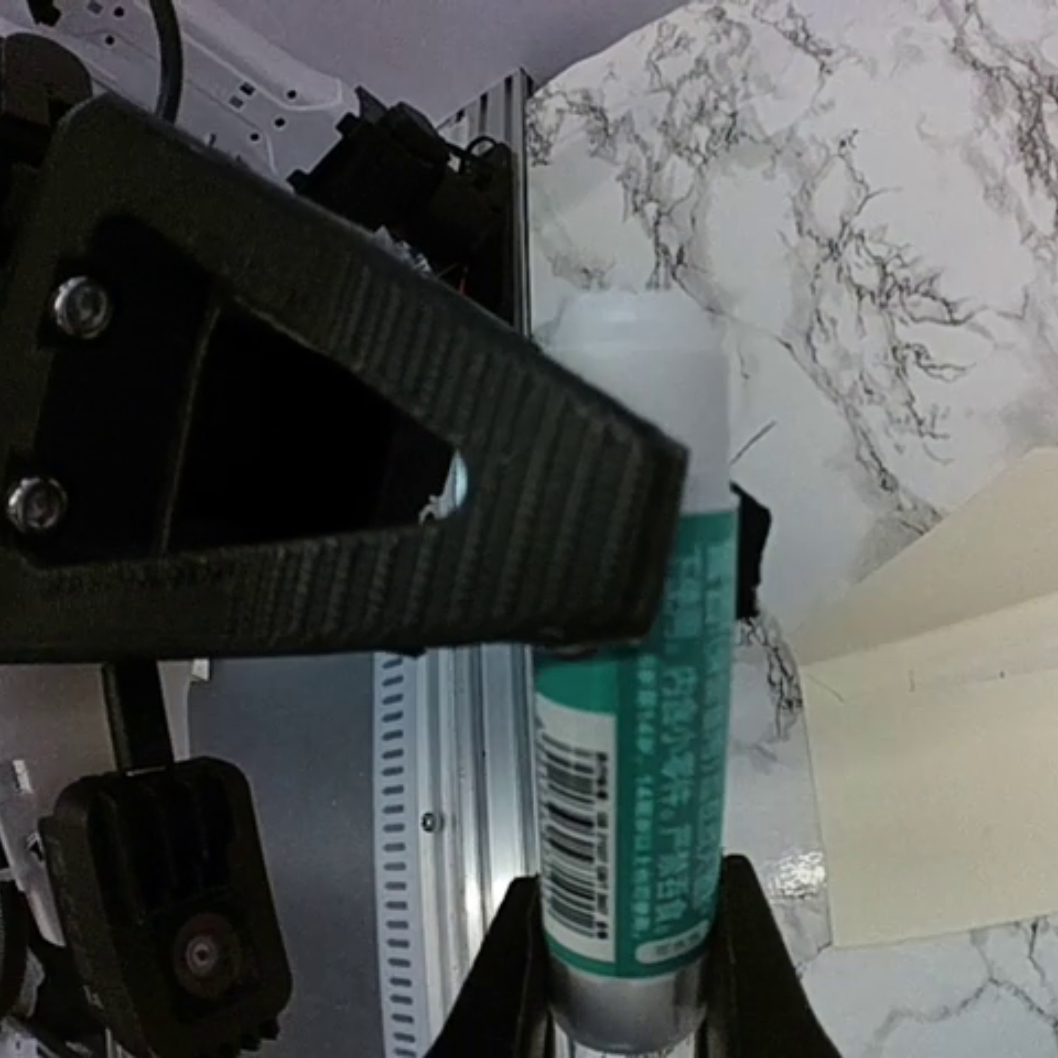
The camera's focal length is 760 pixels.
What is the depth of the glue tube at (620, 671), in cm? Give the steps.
Physical size ≈ 1.7 cm
Opposite edges: (536, 668), (730, 676)
Size in the image = √((730 - 536)² + (676 - 668)²) = 194 px
Depth = focal length · physical size / size in the image = 760 · 1.7 / 194 = 6.7 cm
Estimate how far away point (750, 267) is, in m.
0.375
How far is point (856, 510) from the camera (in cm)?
29.7
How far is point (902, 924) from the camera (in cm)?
22.8
